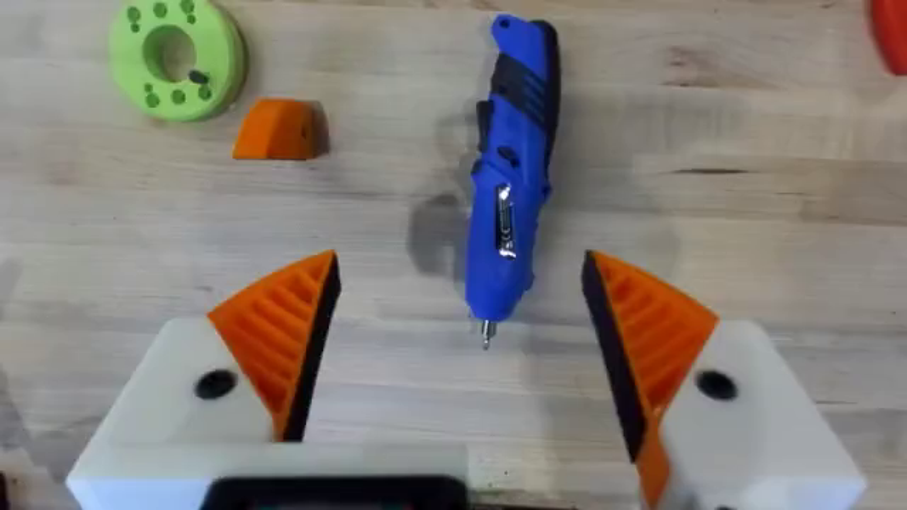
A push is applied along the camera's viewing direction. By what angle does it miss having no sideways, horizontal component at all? 11 deg
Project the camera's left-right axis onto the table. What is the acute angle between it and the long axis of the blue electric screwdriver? 86 deg
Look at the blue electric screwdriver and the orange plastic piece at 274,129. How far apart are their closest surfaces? 11.0 cm
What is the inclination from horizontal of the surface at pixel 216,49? 1 deg
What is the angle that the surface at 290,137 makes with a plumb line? 2 deg
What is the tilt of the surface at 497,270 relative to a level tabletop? 6 deg
